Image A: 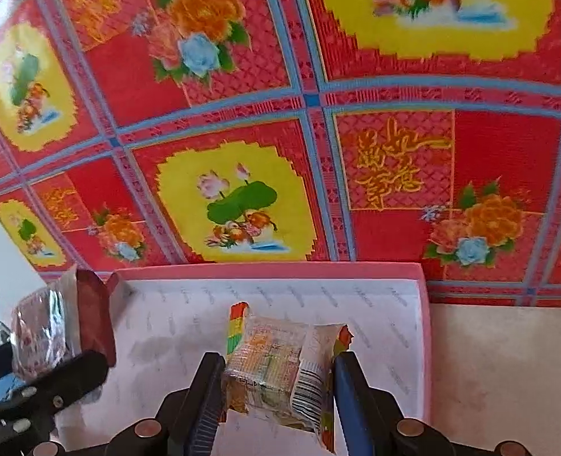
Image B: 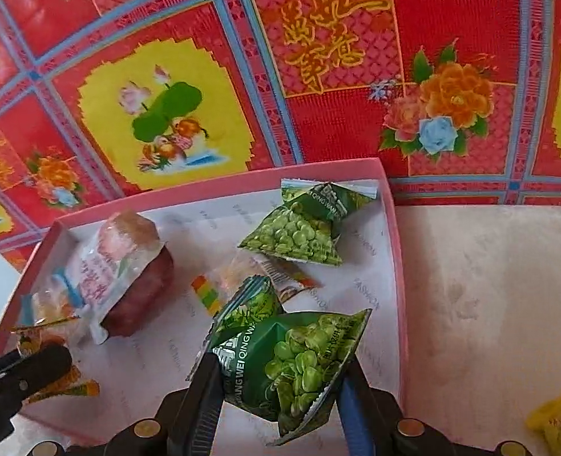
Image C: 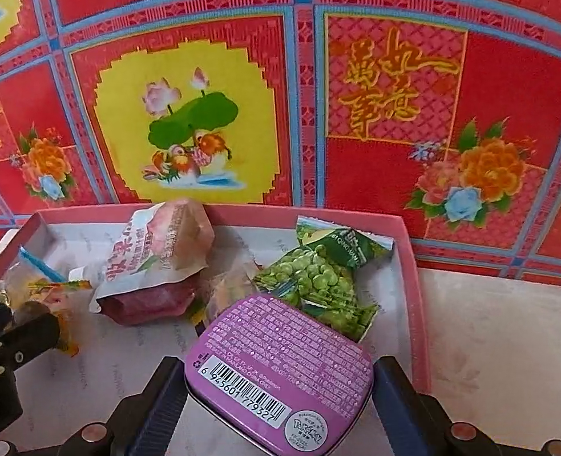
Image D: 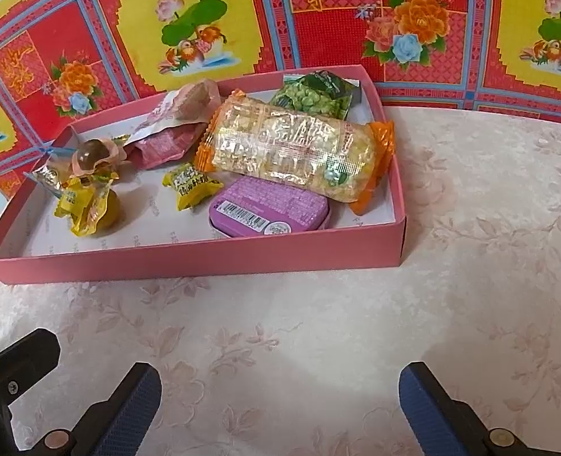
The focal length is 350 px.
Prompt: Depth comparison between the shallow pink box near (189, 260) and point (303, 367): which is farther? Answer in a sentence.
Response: The shallow pink box near (189, 260) is further away.

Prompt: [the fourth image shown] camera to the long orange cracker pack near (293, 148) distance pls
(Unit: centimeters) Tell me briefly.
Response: Roughly 18.6cm from the viewpoint.

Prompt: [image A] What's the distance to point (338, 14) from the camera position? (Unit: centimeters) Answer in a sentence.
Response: Point (338, 14) sits about 14.9cm away.

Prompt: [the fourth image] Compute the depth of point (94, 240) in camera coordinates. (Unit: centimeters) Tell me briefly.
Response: Approximately 22.4cm.

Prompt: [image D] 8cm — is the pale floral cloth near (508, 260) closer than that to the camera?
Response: No.

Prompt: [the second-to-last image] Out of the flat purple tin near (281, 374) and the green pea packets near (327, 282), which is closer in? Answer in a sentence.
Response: I'd say the flat purple tin.

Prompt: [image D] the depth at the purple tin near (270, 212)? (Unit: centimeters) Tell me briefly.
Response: 18.1cm.

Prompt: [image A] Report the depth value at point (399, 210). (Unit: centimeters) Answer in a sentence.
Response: The depth is 21.4cm.

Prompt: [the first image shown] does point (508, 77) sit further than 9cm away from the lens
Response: Yes.

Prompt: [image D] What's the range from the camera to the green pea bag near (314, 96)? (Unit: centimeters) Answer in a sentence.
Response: That's 22.7cm.

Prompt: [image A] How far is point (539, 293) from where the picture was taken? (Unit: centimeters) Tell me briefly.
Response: Depth: 21.5cm.

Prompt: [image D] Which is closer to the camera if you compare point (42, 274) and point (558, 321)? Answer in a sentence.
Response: That's point (558, 321).

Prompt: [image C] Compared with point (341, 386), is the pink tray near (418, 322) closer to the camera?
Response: No.

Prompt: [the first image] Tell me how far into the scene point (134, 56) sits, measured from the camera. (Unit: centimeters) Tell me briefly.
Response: Around 18.8cm.

